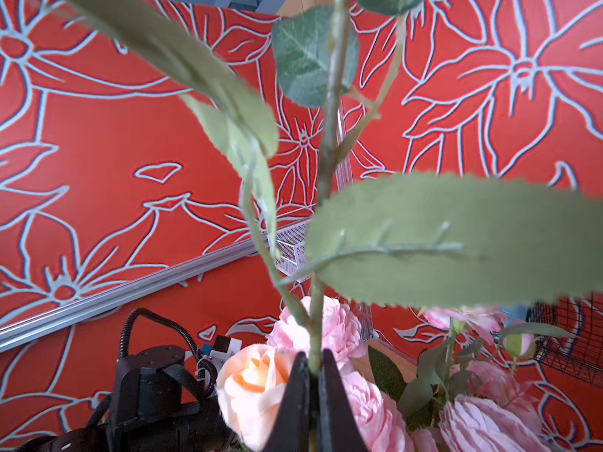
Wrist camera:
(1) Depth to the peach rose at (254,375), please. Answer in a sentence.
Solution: Seen from the camera, the peach rose at (254,375) lies at a depth of 16.5 centimetres.
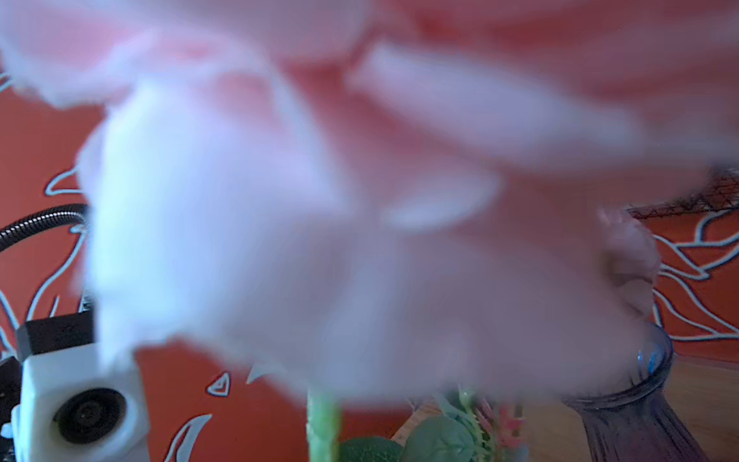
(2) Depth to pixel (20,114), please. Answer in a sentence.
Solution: Seen from the camera, pixel (20,114) lies at a depth of 56.6 centimetres.
